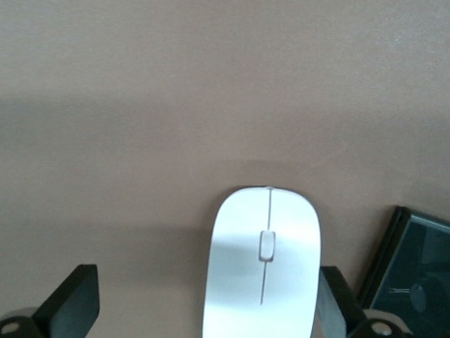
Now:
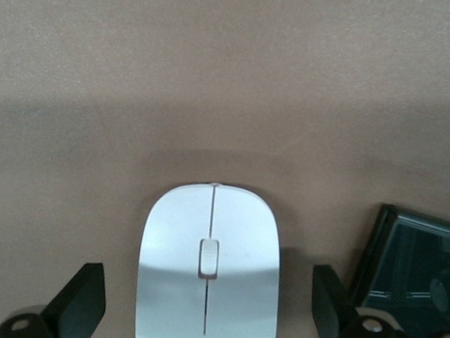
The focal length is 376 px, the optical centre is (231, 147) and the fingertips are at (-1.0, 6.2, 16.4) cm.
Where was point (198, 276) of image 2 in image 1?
[258, 259]
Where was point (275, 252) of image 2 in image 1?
[318, 242]
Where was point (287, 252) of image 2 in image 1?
[321, 243]
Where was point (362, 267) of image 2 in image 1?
[378, 258]
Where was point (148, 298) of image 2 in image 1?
[218, 275]
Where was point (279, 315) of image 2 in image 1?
[317, 295]
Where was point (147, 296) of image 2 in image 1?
[217, 274]
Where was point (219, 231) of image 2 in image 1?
[275, 225]
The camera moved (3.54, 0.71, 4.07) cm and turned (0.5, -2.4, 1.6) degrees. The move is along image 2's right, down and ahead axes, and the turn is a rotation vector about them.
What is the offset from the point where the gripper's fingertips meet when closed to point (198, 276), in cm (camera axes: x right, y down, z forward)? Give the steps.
Match in image 1: (258, 259)
Lens distortion: small
Corrected for the turn = (258, 259) rotated by (-0.5, 2.4, -1.6) degrees = (277, 262)
Parallax in x = 277 - 198 = 79 px
Pixels from centre = 277 - 231 = 46 px
Depth = (focal length · move right - pixels from centre · move ahead) / parallax = (376 · 3.54 - 46 · 4.07) / 79 = (1331.04 - 187.22) / 79 = 1143.82 / 79 = 14.5 cm
Right of the camera = (x - centre x) · depth / focal length = (198 - 231) · 14.5 / 376 = -1.3 cm
Down from the camera = (y - centre y) · depth / focal length = (276 - 147) · 14.5 / 376 = 5.0 cm
From the fingertips = (right, down, depth) - fingertips = (-1.3, 5.0, 14.5) - (-1.0, 6.2, 16.4) = (-0.3, -1.2, -1.9) cm
Would closing now pinch that exact spot? maybe
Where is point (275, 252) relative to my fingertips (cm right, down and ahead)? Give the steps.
Match in image 1: (318, 242)
Lens distortion: small
Corrected for the turn = (318, 242) rotated by (-0.5, 2.4, -1.6) degrees = (338, 244)
Parallax in x = 338 - 275 = 63 px
Pixels from centre = 338 - 231 = 107 px
Depth = (focal length · move right - pixels from centre · move ahead) / parallax = (376 · 3.54 - 107 · 4.07) / 63 = (1331.04 - 435.49) / 63 = 895.55 / 63 = 14.2 cm
Right of the camera = (x - centre x) · depth / focal length = (275 - 231) · 14.2 / 376 = 1.7 cm
Down from the camera = (y - centre y) · depth / focal length = (252 - 147) · 14.2 / 376 = 4.0 cm
From the fingertips = (right, down, depth) - fingertips = (1.7, 4.0, 14.2) - (-1.0, 6.2, 16.4) = (2.7, -2.2, -2.2) cm
Would closing now pinch that exact spot? no
